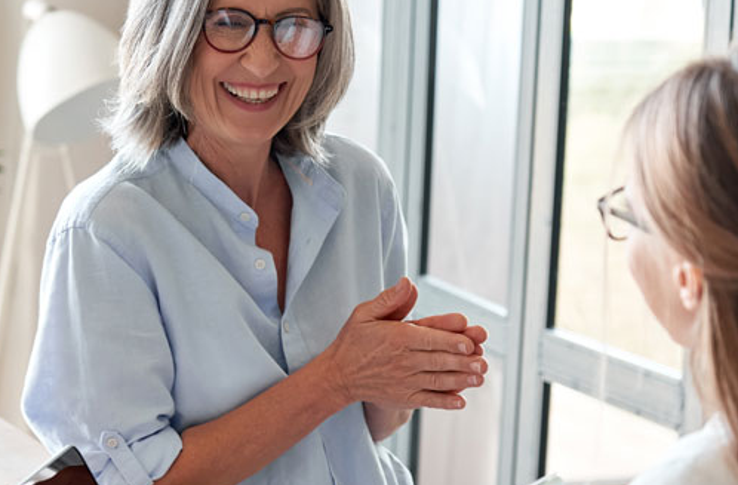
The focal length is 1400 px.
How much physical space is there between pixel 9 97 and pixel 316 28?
236 cm

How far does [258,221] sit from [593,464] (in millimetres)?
1062

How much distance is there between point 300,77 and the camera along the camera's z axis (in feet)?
6.12

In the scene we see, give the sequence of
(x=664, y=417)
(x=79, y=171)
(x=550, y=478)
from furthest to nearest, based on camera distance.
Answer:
(x=79, y=171), (x=664, y=417), (x=550, y=478)

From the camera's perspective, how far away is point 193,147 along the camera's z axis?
1.85m

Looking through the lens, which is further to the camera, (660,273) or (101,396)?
(101,396)

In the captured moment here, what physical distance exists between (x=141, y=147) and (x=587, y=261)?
1078 mm

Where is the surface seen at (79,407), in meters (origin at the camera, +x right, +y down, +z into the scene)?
(-0.35, 0.20, 1.70)

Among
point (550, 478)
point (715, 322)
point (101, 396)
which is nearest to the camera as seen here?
point (715, 322)

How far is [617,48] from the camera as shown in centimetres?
251

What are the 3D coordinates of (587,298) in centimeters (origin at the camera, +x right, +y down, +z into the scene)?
(41, 11, 262)

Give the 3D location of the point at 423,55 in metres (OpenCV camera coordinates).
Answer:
(0.12, -0.40, 2.99)

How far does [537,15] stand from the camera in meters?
2.63

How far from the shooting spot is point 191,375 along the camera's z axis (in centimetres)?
175

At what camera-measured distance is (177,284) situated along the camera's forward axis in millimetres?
1750

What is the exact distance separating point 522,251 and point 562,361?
226mm

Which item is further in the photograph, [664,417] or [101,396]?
[664,417]

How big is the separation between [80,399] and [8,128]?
2461 millimetres

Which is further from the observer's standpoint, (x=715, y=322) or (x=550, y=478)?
(x=550, y=478)

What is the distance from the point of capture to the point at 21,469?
78.4 inches

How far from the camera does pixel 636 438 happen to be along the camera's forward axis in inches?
98.3

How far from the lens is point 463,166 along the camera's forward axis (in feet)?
9.64

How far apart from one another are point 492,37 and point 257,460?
136 centimetres
